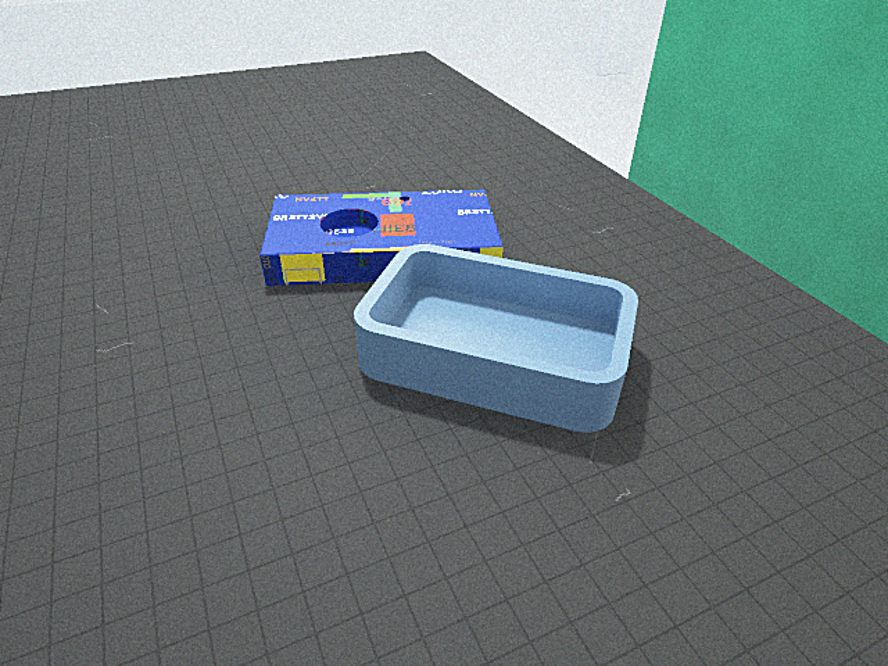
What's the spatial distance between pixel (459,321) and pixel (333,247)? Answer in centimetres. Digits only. 8
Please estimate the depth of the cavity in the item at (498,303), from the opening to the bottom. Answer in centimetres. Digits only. 2
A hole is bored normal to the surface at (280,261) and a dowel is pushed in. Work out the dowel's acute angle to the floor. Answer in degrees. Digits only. 2
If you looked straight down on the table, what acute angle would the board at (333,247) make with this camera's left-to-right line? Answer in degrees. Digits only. 5
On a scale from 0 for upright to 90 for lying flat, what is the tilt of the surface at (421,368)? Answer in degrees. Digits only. 0
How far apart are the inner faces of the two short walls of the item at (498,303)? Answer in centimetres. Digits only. 10
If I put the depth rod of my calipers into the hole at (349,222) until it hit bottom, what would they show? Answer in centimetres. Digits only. 1
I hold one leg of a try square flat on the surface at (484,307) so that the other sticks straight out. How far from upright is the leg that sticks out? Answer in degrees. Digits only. 0
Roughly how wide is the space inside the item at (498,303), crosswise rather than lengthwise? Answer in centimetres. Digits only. 6
